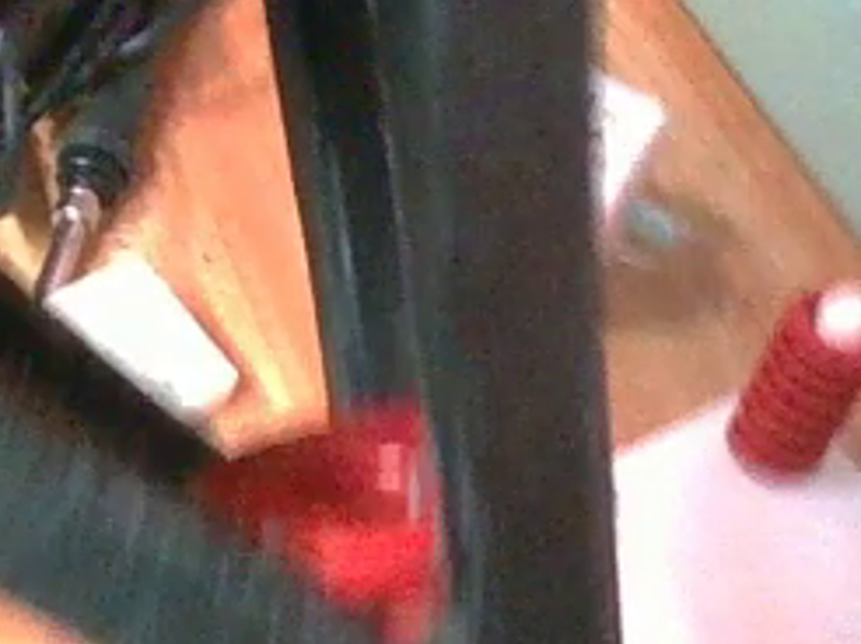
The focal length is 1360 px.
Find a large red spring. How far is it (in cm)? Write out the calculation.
Location: (827, 344)
Edge pixels: (763, 355), (853, 408)
Apparent size = sqrt((853 - 763)^2 + (408 - 355)^2) = 104 px
Real size ≈ 2.8 cm
Distance = focal length * real size / apparent size = 1360 * 2.8 / 104 = 36.6 cm
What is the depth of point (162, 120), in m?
0.46
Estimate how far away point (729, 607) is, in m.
0.37
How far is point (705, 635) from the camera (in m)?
0.36
